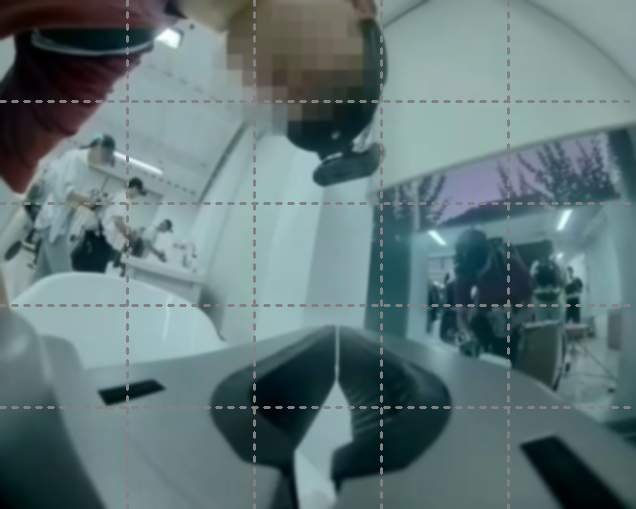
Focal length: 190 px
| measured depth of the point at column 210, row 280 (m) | 1.76 |
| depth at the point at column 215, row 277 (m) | 1.63 |
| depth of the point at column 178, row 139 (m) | 2.84 |
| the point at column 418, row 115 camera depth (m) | 0.43 |
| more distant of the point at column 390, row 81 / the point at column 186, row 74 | point at column 186, row 74 |
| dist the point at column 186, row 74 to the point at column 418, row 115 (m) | 2.88 |
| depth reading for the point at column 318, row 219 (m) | 0.42 |
